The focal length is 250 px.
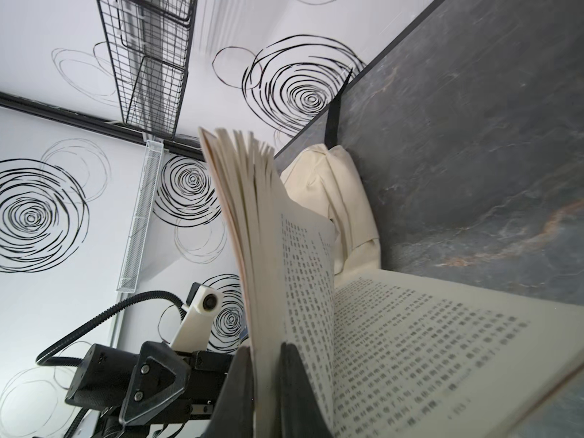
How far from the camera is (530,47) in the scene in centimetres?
25.5

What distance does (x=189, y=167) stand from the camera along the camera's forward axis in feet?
2.917

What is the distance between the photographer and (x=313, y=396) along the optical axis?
0.228 ft

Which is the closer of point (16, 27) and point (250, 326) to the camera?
point (250, 326)

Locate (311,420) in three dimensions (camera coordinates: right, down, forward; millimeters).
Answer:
(5, 46, 61)

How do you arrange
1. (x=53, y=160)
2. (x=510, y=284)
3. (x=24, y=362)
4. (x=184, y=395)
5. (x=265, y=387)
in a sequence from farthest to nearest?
(x=53, y=160) > (x=24, y=362) > (x=184, y=395) > (x=510, y=284) > (x=265, y=387)

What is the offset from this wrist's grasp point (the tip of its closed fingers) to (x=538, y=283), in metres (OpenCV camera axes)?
(0.205, -0.002, 0.124)

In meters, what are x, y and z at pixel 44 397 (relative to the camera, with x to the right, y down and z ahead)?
(-0.692, 0.467, 0.613)

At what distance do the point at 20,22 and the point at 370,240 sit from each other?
2.556 ft

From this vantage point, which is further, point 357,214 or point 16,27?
point 16,27

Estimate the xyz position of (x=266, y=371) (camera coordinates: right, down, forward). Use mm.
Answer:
(-9, 47, 80)

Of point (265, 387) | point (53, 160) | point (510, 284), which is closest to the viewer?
point (265, 387)

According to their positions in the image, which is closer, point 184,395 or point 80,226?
point 184,395

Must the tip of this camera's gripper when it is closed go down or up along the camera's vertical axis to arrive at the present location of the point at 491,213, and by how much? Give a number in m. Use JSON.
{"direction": "up", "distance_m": 0.055}

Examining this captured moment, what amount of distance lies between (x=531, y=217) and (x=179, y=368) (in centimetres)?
33.0

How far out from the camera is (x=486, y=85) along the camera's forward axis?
282 millimetres

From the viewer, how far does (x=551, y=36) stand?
0.796 feet

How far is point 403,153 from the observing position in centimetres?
36.0

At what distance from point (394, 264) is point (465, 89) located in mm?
207

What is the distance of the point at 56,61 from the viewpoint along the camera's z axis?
0.532 meters

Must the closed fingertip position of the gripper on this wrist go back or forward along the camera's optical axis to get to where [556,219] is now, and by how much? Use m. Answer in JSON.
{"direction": "forward", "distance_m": 0.123}

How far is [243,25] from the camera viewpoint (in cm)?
45.3

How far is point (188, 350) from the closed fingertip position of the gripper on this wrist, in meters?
0.267

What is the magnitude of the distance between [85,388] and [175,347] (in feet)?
0.339

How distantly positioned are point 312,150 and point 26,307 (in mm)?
883

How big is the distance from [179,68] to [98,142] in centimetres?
50.3

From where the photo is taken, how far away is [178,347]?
29.9 cm
